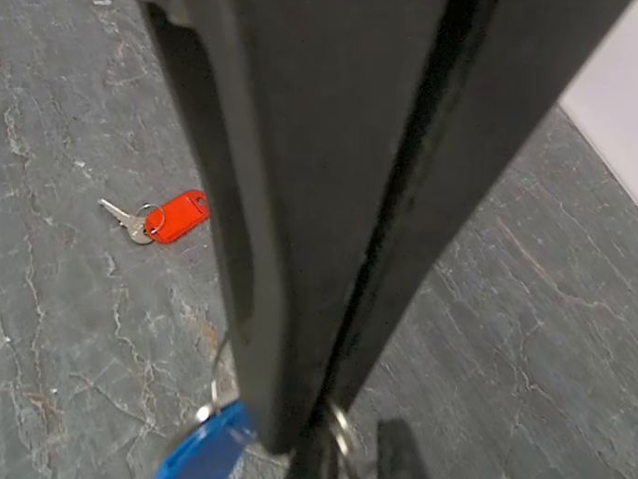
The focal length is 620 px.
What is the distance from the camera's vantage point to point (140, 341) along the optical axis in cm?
35.7

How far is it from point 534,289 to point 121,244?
1.001 feet

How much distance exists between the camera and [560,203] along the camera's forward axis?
570mm

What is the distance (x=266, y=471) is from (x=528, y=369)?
7.83 inches

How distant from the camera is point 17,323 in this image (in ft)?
1.108

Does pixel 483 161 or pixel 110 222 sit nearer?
pixel 483 161

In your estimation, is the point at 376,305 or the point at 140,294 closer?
the point at 376,305

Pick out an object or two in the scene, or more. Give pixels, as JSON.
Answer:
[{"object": "blue-tagged key", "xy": [196, 471]}]

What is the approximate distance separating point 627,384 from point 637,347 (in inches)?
1.57

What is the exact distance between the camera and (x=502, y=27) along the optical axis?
58 millimetres

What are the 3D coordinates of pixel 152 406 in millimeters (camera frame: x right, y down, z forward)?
(-82, 74, 341)

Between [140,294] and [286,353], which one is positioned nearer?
[286,353]

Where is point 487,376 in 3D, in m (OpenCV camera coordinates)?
(0.112, 0.080, 0.432)

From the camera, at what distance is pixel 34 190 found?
0.379 metres

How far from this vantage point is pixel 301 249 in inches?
2.76

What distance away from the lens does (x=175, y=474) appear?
12.9 centimetres

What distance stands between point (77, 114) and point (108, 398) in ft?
0.594

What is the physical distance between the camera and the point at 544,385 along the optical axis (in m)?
0.444
